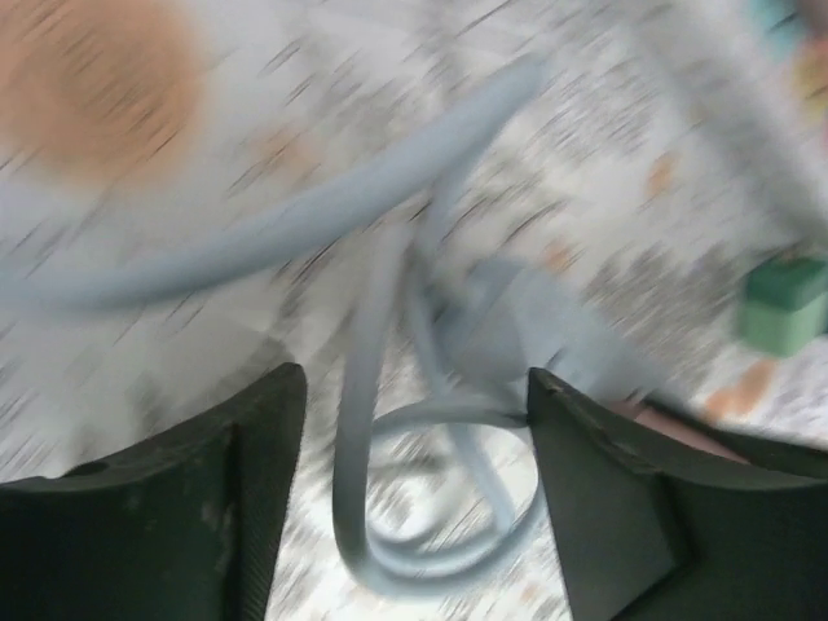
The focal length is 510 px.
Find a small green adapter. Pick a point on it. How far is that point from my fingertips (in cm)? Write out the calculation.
Where the fingertips would meet: pixel (413, 375), depth: about 14.9 cm
Small green adapter: pixel (783, 313), depth: about 25.6 cm
Forward = object depth - fingertip depth = 25.6 - 14.9 = 10.7 cm
Right of the fingertips: about 19.0 cm
Down from the fingertips: about -1.8 cm
Total distance = sqrt(forward^2 + right^2 + down^2) = sqrt(10.7^2 + 19.0^2 + (-1.8)^2) = 21.9 cm
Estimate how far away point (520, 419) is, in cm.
16.7
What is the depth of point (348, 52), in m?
0.132
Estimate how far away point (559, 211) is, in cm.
18.7
